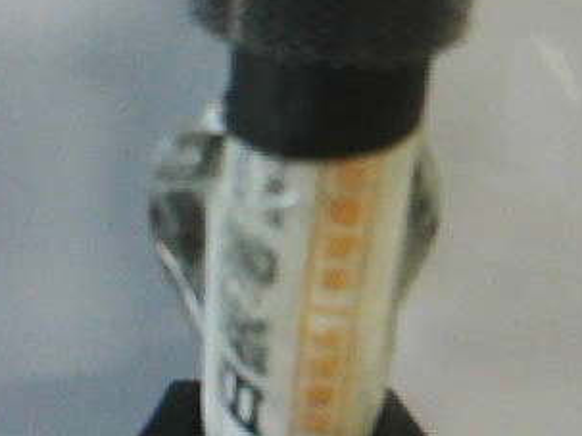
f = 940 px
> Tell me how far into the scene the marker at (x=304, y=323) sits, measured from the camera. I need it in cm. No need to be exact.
9 cm
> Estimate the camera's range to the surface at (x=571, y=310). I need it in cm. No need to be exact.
13 cm
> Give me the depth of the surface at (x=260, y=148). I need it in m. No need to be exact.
0.08 m
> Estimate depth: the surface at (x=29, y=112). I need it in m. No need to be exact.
0.11 m
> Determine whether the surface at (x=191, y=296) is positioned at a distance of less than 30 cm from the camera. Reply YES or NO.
YES
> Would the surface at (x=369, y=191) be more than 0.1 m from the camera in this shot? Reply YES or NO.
NO
